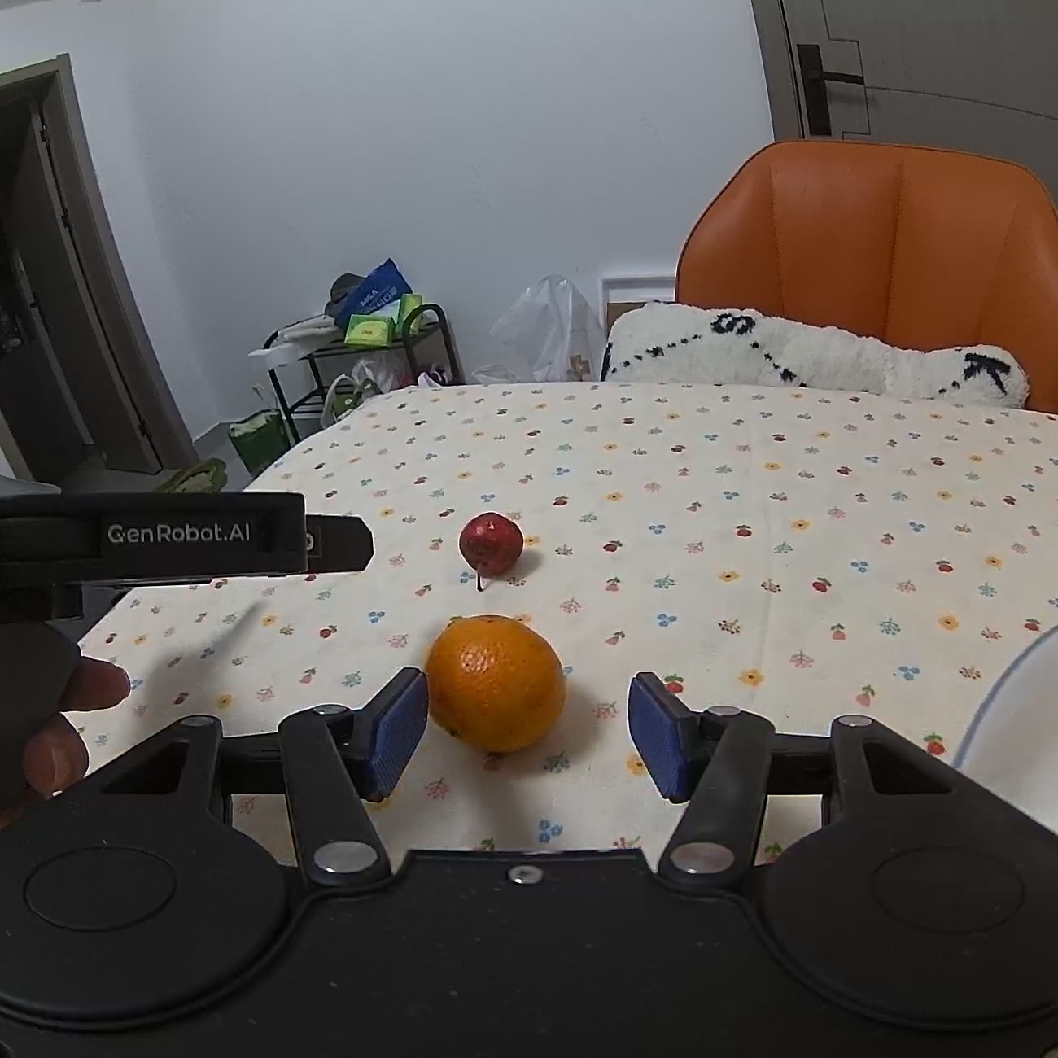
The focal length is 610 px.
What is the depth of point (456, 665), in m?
0.169
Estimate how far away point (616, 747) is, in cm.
17.6
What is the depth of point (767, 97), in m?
1.080
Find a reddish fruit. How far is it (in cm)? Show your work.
Pixel: (491, 541)
Edge pixels: (470, 521), (507, 571)
Size in pixels = √((507 - 470)² + (571 - 521)²) = 62 px
Actual size ≈ 2.5 cm
Distance = focal length × actual size / size in pixels = 610 × 2.5 / 62 = 24.6 cm
